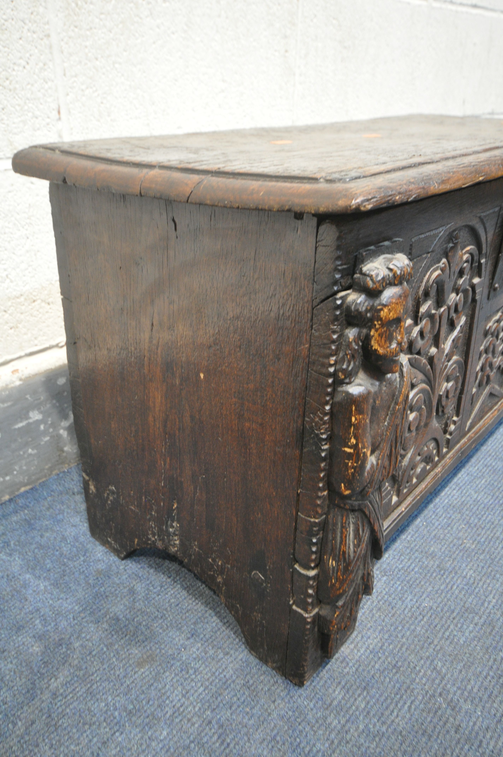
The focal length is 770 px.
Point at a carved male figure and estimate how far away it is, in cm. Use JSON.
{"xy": [363, 438], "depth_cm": 73.3}
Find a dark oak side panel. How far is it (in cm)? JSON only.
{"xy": [191, 388], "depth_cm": 83.9}
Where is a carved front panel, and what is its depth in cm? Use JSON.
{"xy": [439, 352], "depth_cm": 94.2}
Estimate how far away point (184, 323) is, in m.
0.81
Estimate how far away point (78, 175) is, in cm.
80.0
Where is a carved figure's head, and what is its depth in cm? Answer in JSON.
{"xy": [375, 316], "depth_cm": 69.1}
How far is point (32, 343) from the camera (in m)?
1.17
